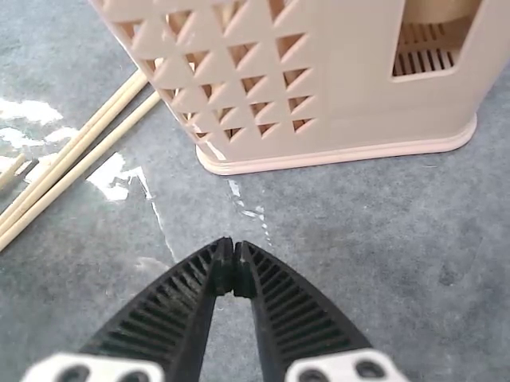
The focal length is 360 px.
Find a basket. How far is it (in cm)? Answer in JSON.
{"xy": [358, 79], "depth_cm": 13.3}
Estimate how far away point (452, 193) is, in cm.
17.1
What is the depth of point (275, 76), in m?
0.13
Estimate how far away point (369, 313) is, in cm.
15.6
